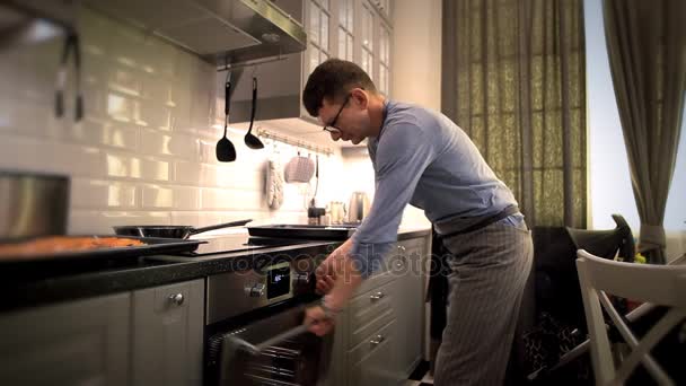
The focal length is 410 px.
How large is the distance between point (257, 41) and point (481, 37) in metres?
1.82

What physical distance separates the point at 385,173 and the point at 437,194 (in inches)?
11.5

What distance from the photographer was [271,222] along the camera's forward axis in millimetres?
2057

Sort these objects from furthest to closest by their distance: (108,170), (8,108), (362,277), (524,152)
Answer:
1. (524,152)
2. (108,170)
3. (362,277)
4. (8,108)

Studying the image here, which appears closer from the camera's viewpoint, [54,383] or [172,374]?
[54,383]

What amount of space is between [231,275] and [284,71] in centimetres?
108

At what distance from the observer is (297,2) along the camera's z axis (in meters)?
1.80

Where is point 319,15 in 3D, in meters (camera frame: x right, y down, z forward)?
(-0.11, -0.84, 1.94)

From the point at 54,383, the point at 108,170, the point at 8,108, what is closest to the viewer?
the point at 8,108

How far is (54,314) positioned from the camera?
632 millimetres

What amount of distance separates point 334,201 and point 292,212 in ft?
1.65

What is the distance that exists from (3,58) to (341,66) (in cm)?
86

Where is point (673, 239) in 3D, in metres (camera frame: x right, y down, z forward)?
(1.88, 0.27, 2.32)

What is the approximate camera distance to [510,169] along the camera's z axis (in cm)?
265

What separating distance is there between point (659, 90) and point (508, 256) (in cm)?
189

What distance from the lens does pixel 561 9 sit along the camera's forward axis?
254cm

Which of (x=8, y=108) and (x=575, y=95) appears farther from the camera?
(x=575, y=95)

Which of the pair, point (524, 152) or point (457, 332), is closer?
point (457, 332)

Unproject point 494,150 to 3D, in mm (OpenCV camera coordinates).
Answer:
(997, -278, 2684)

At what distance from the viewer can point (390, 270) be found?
6.65 ft

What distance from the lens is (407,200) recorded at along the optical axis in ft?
3.26

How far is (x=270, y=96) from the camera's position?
1.79 metres

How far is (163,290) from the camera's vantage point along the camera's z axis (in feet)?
2.64
